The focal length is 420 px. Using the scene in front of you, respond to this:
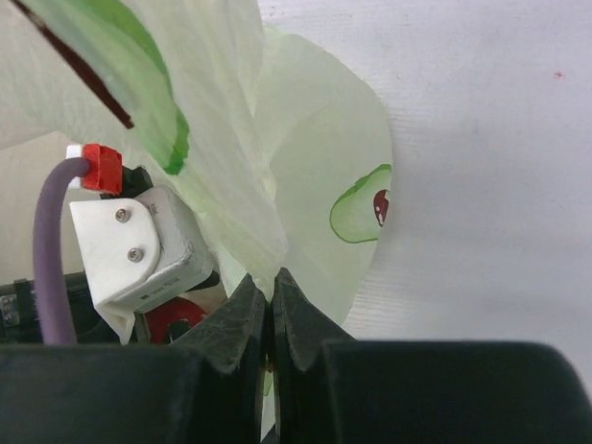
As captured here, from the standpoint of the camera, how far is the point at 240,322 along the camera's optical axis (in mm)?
90

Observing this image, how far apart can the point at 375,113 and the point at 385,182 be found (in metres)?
0.050

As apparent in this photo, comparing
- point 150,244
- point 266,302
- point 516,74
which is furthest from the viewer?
point 516,74

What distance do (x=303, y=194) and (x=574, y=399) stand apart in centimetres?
26.4

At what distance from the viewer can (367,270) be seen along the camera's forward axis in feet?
1.042

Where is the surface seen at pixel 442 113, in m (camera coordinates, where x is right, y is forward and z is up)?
(0.102, 0.296, 0.076)

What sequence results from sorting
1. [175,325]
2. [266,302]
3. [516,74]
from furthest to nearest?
[516,74], [175,325], [266,302]

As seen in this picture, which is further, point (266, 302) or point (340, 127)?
point (340, 127)

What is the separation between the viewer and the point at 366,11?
30.2cm

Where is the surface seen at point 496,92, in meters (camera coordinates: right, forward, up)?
(0.135, 0.286, 0.088)

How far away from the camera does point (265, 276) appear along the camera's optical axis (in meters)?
0.130

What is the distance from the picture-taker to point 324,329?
3.42 inches

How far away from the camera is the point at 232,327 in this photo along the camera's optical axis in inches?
3.46

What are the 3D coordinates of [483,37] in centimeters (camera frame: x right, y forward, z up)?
(12.6, 28.5, 12.5)

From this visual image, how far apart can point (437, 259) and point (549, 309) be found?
0.262ft

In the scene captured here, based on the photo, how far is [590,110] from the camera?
0.274m

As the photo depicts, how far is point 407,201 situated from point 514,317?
0.358 feet

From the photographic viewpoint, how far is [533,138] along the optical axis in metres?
0.284

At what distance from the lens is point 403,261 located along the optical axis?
0.311 meters

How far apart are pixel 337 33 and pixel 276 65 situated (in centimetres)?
5.4

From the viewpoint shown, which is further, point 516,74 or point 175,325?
point 516,74

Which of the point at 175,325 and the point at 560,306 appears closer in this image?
the point at 175,325

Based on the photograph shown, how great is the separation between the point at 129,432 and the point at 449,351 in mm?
25
